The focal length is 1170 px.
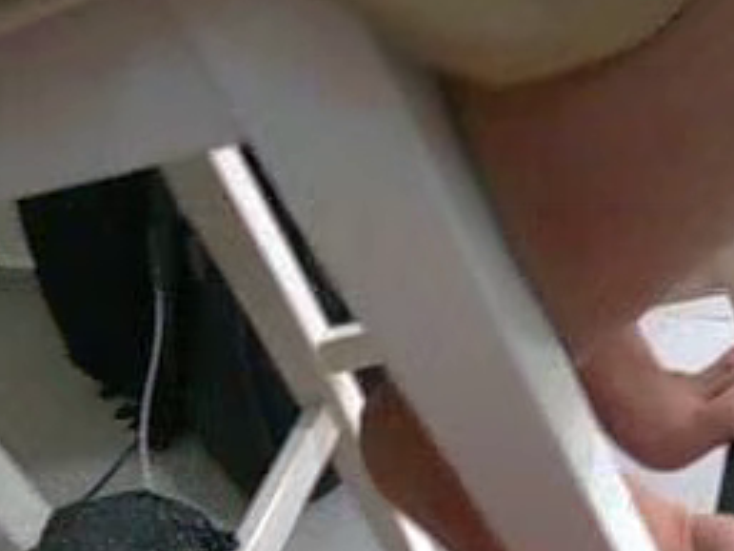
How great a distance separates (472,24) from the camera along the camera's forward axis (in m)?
0.271

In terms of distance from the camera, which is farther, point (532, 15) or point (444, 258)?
point (444, 258)

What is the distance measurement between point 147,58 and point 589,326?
0.164m

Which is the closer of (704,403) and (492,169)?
(492,169)

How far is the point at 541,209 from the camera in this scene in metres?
0.345

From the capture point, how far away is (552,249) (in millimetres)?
358

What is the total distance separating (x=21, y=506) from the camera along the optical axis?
0.623 m

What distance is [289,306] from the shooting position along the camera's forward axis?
76.1 centimetres

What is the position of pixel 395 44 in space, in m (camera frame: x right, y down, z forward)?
(0.008, -0.056, 0.296)

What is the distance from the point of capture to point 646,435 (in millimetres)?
679

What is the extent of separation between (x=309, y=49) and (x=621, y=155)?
8.6 centimetres

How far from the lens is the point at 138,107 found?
350 mm

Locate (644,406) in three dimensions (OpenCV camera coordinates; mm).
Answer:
(164, 78, 673)

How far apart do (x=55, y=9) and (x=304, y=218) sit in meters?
0.090

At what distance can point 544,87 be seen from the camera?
0.990 feet

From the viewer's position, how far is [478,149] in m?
0.335

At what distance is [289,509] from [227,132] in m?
0.513

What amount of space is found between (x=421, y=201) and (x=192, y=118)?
0.068 meters

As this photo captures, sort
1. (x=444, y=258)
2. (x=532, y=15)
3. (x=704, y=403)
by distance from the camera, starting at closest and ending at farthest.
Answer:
(x=532, y=15) → (x=444, y=258) → (x=704, y=403)

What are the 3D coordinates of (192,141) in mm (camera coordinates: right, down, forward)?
(-49, -38, 353)

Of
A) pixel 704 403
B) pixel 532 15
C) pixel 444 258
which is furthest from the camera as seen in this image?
pixel 704 403

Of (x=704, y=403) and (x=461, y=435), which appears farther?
(x=704, y=403)

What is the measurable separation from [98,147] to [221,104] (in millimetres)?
58
